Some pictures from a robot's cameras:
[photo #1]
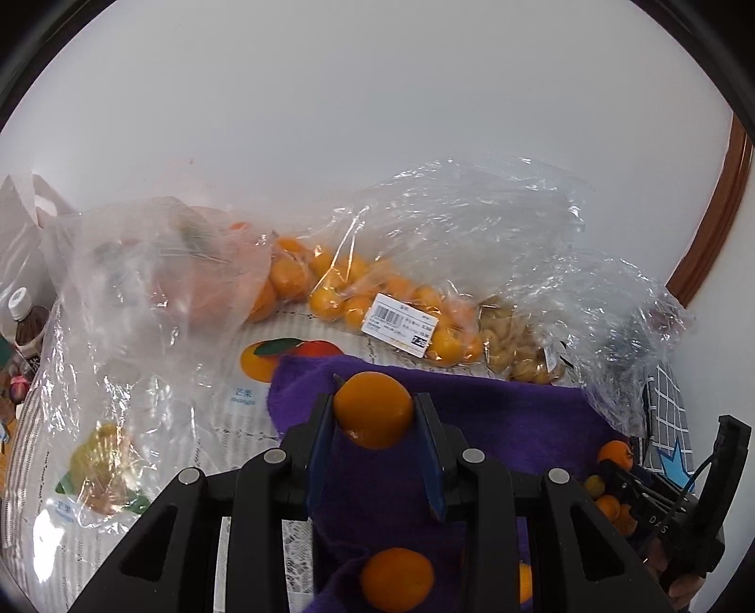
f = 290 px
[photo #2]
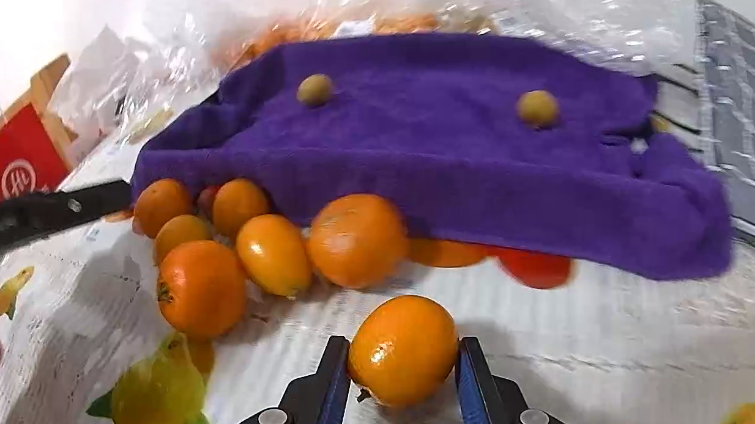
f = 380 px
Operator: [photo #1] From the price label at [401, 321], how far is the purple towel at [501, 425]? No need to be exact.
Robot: ~5 inches
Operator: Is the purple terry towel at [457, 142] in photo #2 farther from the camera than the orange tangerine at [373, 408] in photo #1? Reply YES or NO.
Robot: YES
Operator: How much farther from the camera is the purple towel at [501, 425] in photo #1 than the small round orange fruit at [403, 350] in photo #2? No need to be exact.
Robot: 5 inches
